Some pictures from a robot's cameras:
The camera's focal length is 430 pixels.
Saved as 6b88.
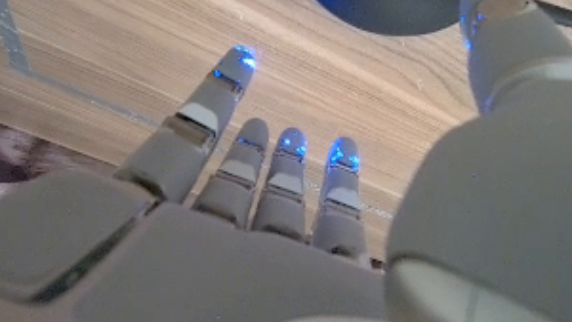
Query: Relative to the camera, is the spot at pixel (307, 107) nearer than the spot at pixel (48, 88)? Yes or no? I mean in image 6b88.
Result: Yes.
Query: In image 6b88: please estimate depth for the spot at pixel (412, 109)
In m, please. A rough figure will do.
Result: Approx. 0.32 meters.
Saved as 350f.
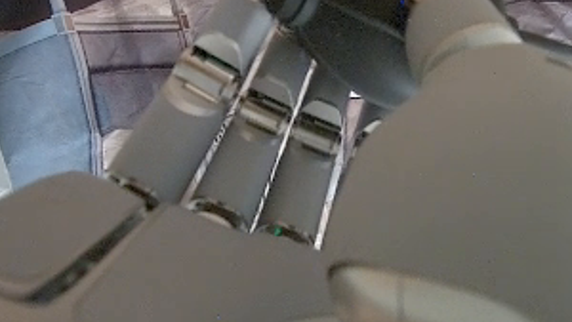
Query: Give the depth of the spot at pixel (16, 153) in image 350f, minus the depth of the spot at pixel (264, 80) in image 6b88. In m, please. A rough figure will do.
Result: 0.29 meters.
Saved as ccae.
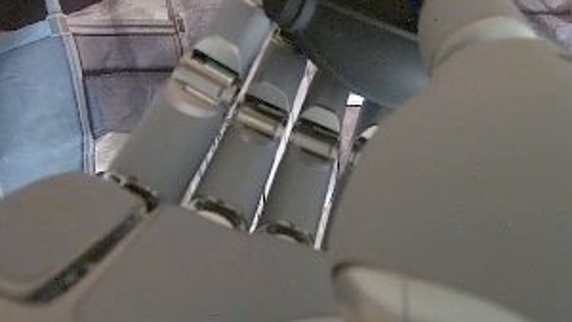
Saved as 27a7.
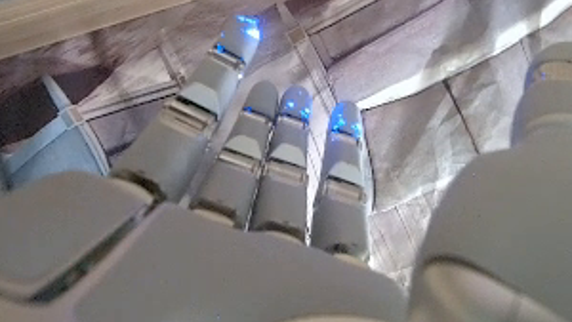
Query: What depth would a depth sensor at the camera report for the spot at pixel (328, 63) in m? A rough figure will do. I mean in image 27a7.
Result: Approx. 0.62 meters.
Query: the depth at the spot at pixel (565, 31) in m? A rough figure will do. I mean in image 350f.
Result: Approx. 0.74 meters.
